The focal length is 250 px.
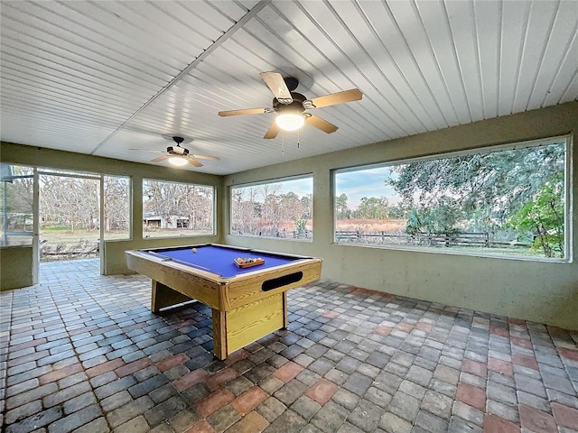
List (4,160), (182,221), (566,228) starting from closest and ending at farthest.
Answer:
(566,228)
(4,160)
(182,221)

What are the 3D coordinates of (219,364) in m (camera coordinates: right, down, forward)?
(-0.59, 1.26, 2.13)

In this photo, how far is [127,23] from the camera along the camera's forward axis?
160cm

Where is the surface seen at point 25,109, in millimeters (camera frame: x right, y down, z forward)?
(-3014, -1225, 2881)

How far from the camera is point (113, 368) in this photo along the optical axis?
2059 millimetres

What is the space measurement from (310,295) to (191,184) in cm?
452

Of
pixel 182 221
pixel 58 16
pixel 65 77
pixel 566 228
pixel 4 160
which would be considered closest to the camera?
pixel 58 16

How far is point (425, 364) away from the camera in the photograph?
213cm

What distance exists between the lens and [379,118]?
3160 mm

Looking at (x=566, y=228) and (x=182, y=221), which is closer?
(x=566, y=228)

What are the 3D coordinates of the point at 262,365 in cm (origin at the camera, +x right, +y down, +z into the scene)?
(-23, 126, 213)

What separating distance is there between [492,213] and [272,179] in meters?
4.16

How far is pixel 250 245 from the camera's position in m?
6.44

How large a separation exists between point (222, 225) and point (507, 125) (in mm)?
6386

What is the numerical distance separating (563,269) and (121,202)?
7.38 metres

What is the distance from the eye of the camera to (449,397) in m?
1.75

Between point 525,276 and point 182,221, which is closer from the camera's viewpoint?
point 525,276

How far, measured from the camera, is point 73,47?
1.82 m

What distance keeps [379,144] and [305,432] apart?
3.91 meters

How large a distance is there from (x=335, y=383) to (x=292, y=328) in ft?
3.23

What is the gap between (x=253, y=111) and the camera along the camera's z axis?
2.23m

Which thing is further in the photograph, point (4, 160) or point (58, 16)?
point (4, 160)

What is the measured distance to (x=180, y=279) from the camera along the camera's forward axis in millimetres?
2281
